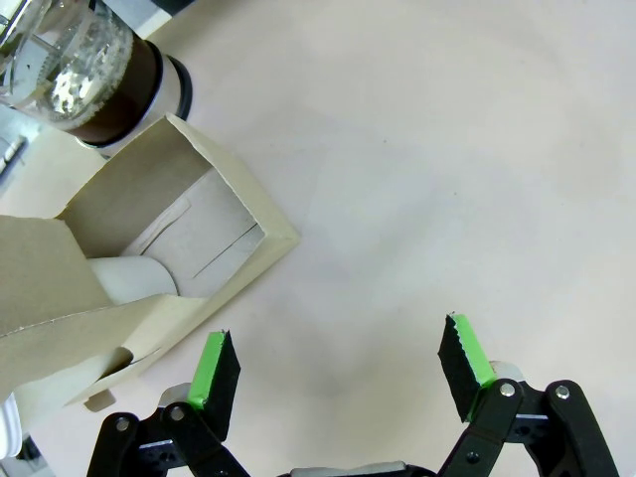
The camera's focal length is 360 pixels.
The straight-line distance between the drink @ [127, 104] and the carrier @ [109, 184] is 64 mm.
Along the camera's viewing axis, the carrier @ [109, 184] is 181 mm out.
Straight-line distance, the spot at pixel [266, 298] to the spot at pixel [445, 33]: 243 mm.
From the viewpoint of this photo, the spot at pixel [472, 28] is 233 mm away.
